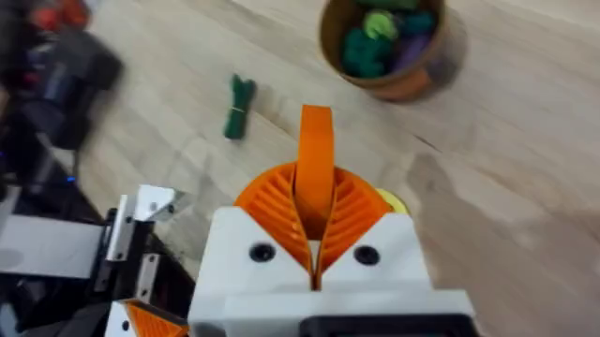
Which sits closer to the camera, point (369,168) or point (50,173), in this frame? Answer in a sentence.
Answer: From the camera's viewpoint, the closer of point (369,168) and point (50,173) is point (369,168).
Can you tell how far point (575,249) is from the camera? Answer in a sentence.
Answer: Point (575,249) lies at roughly 34.8 centimeters from the camera.
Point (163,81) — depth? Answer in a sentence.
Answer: From the viewpoint of this photo, point (163,81) is 66.4 centimeters away.
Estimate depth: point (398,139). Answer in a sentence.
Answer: Looking through the camera, point (398,139) is about 44.9 centimeters away.
